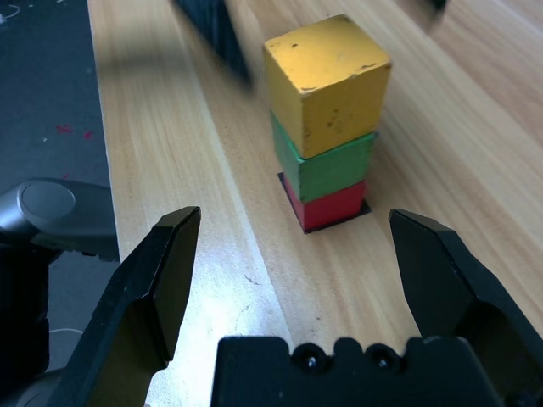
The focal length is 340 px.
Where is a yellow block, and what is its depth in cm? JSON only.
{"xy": [327, 71], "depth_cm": 12.9}
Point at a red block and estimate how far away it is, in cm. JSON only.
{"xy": [340, 205], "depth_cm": 20.5}
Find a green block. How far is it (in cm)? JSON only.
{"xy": [334, 170], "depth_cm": 17.2}
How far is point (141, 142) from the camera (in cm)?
27.7
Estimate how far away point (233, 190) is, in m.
0.245
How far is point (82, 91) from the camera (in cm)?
158.2
